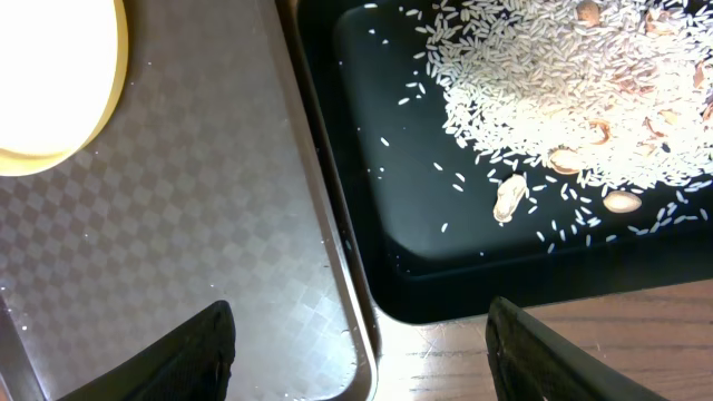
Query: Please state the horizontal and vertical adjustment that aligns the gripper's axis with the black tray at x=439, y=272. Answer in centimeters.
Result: right by 5.3 centimeters, down by 6.4 centimeters
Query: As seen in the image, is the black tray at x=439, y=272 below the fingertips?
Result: no
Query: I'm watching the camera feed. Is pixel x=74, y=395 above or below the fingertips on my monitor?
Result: below
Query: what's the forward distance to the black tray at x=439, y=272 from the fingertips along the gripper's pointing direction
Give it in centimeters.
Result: approximately 11.4 centimeters
